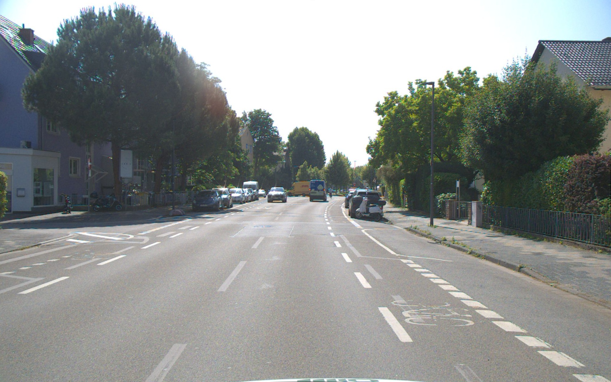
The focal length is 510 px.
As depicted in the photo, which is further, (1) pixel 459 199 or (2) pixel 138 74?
(2) pixel 138 74

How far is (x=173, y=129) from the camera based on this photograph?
113 feet

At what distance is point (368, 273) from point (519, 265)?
11.8 ft

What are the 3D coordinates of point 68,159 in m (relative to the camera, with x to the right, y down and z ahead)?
(-17.48, -1.94, 37.15)

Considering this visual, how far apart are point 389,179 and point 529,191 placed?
29861 millimetres

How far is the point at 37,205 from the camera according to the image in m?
30.5

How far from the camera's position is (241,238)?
1544 cm

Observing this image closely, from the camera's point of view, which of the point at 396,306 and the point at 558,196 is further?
the point at 558,196

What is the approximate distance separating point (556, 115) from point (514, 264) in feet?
30.5

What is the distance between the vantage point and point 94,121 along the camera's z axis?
28.3m

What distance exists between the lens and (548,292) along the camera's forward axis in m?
8.18

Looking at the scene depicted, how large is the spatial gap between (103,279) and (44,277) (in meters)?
1.00

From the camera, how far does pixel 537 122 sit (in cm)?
1853

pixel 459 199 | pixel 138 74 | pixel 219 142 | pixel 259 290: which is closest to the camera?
pixel 259 290

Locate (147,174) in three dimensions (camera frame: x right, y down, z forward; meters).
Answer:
(-17.78, -1.42, 56.10)

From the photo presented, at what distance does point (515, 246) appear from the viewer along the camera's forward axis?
46.2 ft

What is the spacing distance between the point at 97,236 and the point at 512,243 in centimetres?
1269

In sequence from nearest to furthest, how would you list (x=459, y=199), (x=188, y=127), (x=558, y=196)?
1. (x=558, y=196)
2. (x=459, y=199)
3. (x=188, y=127)

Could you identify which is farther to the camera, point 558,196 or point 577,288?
point 558,196

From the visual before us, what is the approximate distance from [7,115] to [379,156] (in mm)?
25847

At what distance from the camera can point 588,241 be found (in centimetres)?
1361

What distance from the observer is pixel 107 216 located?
2693 cm

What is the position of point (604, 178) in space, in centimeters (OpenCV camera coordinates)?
(798, -25, 1393)
